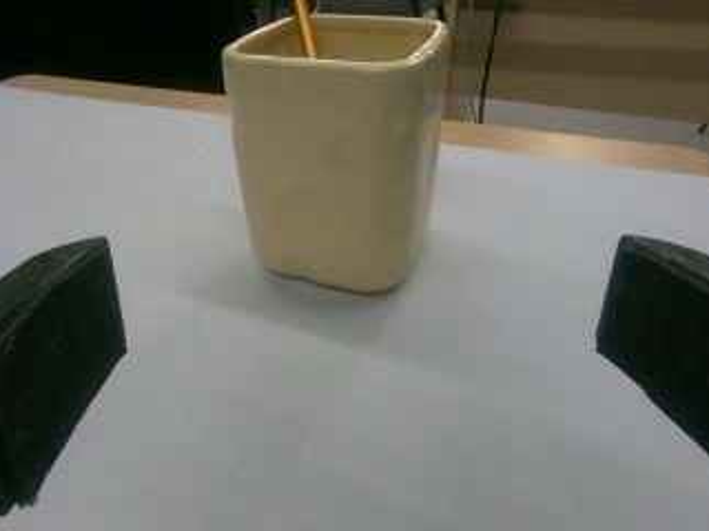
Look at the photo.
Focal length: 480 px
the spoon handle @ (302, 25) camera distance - 23 cm
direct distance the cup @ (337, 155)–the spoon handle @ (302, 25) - 8 cm
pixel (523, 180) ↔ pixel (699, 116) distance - 133 cm
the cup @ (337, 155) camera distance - 19 cm
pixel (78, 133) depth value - 41 cm
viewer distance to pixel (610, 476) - 17 cm
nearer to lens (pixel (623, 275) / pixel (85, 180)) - Pixel (623, 275)
